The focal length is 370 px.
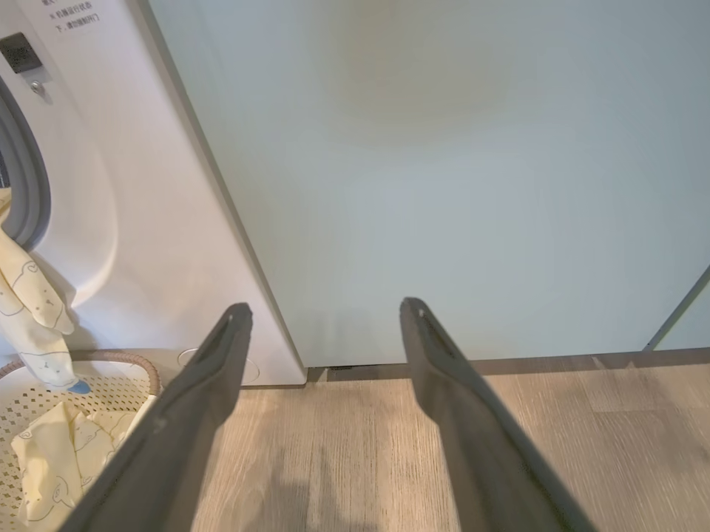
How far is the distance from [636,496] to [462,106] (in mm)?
490

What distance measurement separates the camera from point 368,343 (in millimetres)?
436

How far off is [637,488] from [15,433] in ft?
2.741

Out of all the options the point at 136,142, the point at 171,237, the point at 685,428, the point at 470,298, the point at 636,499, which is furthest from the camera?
the point at 685,428

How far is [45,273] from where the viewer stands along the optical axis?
14.59 inches

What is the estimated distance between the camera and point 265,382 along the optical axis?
1.710ft

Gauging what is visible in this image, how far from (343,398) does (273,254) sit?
298mm

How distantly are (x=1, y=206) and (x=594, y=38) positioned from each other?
0.538 m

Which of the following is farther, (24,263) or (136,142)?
(24,263)

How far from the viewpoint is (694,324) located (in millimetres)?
416

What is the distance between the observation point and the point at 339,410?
520mm

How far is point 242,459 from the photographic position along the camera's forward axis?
486 millimetres

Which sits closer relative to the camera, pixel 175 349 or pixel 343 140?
pixel 343 140

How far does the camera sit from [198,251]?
0.323 metres

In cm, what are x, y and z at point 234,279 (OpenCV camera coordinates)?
(-12.0, 1.5, 35.3)

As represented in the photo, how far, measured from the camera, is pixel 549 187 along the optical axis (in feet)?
0.913

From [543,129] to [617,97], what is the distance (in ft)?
0.147

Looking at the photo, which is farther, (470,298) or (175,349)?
(175,349)

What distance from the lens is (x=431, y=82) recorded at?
221mm

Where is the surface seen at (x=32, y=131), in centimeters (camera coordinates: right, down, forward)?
(-25.2, -10.6, 25.5)

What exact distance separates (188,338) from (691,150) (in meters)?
0.506

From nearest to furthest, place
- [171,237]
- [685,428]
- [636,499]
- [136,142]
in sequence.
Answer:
1. [136,142]
2. [171,237]
3. [636,499]
4. [685,428]

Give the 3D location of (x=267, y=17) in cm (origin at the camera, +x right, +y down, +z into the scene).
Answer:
(-4.8, -13.7, 19.2)
